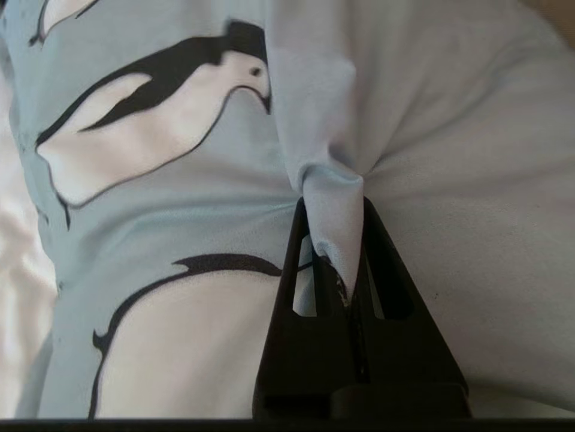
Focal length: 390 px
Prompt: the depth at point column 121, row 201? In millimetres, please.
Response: Looks like 175 mm.

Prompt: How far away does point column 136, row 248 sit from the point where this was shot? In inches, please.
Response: Around 6.5 in.

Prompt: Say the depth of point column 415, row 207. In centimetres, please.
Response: 14.8 cm or so.

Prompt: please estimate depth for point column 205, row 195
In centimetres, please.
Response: Depth: 16.1 cm.

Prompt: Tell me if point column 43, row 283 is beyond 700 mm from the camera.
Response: No.

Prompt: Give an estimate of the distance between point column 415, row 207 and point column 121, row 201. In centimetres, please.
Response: 12.6 cm

